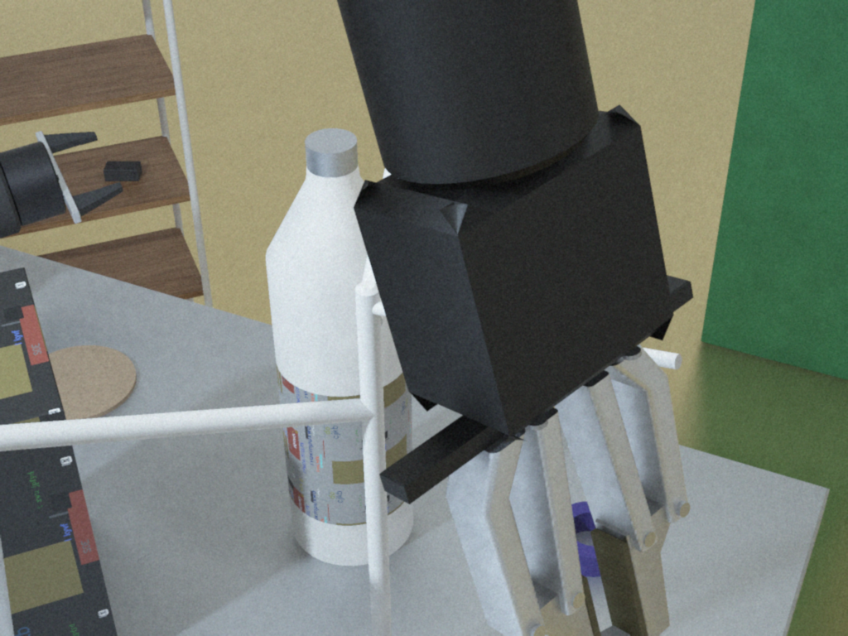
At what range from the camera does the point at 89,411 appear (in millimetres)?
1000

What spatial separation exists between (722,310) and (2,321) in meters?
1.989

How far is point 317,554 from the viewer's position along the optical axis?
0.876 m

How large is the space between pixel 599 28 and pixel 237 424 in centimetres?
350.8

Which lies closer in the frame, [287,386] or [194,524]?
[287,386]

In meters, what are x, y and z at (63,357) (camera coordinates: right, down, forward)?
(-0.304, 0.033, 1.056)

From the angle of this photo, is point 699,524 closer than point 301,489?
No

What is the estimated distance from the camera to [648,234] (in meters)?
0.301

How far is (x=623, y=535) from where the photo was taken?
0.345m

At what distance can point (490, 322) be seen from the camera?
0.275 m

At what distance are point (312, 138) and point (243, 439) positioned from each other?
33.2 cm

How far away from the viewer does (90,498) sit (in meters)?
0.928

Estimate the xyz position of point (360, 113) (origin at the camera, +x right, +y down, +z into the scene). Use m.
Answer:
(-0.173, -0.559, 3.425)

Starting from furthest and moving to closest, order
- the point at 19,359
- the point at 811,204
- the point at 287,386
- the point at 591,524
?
the point at 811,204 → the point at 591,524 → the point at 287,386 → the point at 19,359

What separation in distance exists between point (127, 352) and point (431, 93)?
33.53 inches

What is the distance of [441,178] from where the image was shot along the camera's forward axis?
26.8 centimetres

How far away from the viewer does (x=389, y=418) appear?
2.648 ft
